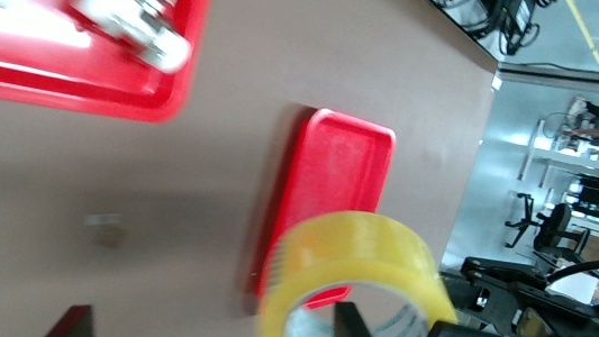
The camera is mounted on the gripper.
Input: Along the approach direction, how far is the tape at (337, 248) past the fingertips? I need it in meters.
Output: 0.139m more.
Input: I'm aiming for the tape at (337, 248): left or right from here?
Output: Easy: right.
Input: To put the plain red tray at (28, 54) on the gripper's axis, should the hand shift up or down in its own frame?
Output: Go up.
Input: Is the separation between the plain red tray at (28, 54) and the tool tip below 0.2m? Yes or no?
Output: no
